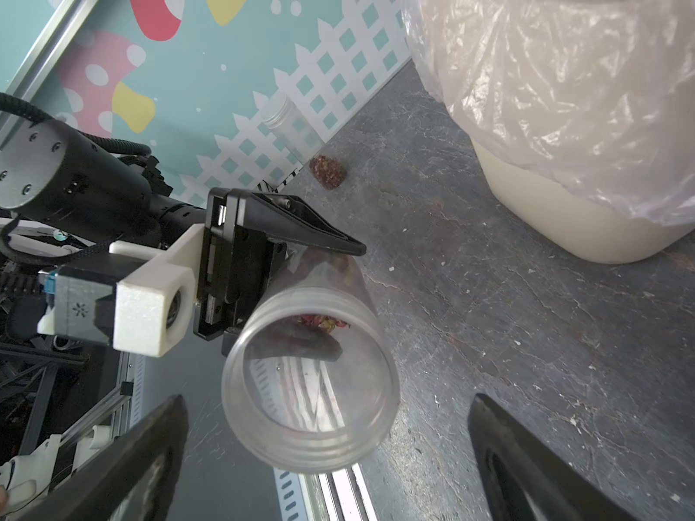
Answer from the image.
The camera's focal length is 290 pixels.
1. Find the distance between point <602, 363> and the camera. (Unit: inches)
Close to 11 inches.
2. How far does point <380, 339> lie from the point of view of this shot? (Unit: inches)
Point <380, 339> sits about 4 inches away.
3. camera to point <552, 40> distance pls
(Unit: inches)
Roughly 5 inches.
4. Measure point <602, 363> to point <376, 432>, straight line. (Unit: inches)
Close to 11 inches.
5. How far is point <376, 432> from me, looking through this camera? (Unit: inches)
Looks like 4 inches.
6. Report the depth value at point <514, 351>. (Unit: inches)
Roughly 12 inches.
7. Depth to point <619, 57>, please. (Unit: inches)
5 inches from the camera.
8. Report the depth value at point <50, 135>. (Unit: inches)
It's roughly 6 inches from the lens.
